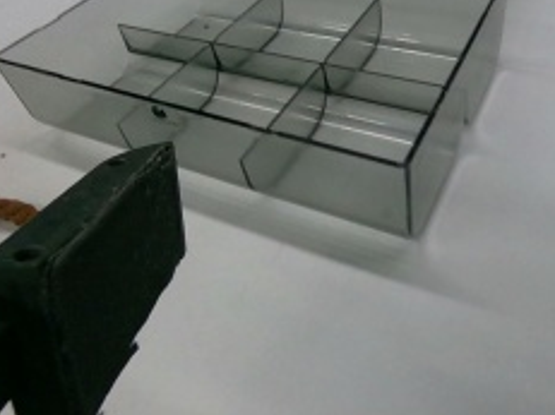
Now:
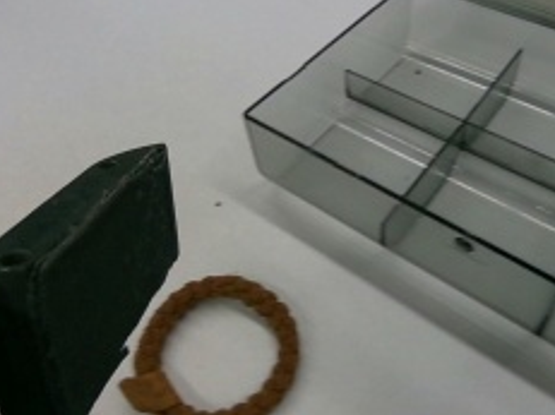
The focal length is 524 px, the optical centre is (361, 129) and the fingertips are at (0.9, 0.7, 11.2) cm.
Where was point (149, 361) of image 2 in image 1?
out of view
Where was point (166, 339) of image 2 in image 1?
out of view
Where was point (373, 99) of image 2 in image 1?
[162, 50]
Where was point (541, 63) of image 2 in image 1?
out of view
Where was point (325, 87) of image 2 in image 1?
[101, 42]
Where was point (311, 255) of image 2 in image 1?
[79, 176]
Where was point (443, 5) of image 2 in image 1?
out of view
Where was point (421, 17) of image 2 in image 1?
out of view
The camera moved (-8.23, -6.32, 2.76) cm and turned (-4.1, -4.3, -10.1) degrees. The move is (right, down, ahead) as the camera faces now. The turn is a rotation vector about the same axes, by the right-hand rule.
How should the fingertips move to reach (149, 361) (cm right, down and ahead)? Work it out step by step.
Same point in image 1: out of view, so can't triangulate
Depth ≈ 16.5 cm
Right of the camera = (x - centre x) · depth / focal length = (149 - 361) · 16.5 / 524 = -6.7 cm
Down from the camera = (y - centre y) · depth / focal length = (361 - 129) · 16.5 / 524 = 7.3 cm
Offset = (right, down, depth) - fingertips = (-6.7, 7.3, 16.5) - (0.9, 0.7, 11.2) = (-7.6, 6.6, 5.3) cm
If I closed now, would that point be between the fingertips? no
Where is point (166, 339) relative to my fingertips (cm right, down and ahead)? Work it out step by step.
Same point in image 1: out of view, so can't triangulate
Depth ≈ 17.6 cm
Right of the camera = (x - centre x) · depth / focal length = (166 - 361) · 17.6 / 524 = -6.5 cm
Down from the camera = (y - centre y) · depth / focal length = (339 - 129) · 17.6 / 524 = 7.1 cm
Offset = (right, down, depth) - fingertips = (-6.5, 7.1, 17.6) - (0.9, 0.7, 11.2) = (-7.4, 6.4, 6.4) cm
If I closed now, would that point be between the fingertips? no
